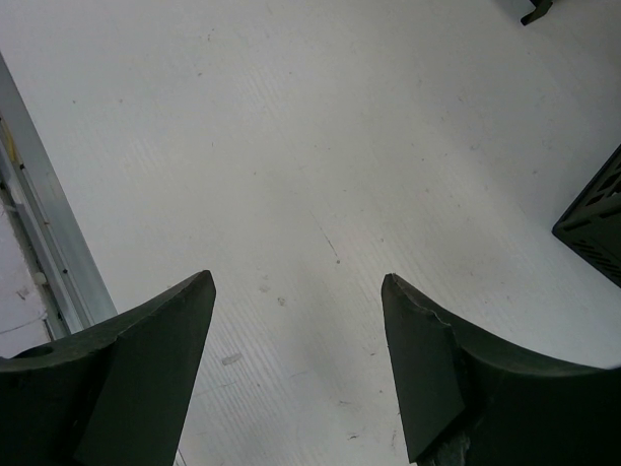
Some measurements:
I want to know how far pixel column 562, row 49 is from the camera. Answer in centimetres. Roughly is fine.

31 cm

Estimate depth: pixel column 246, row 173. Answer in centimetres. Roughly is fine.

30 cm

how far between pixel column 544, row 295 and pixel column 179, row 132
Answer in centimetres. Roughly is fine.

29 cm

Quick check: how far is pixel column 562, row 49 from pixel column 260, row 128? Answer in centimetres. Roughly is fine.

24 cm

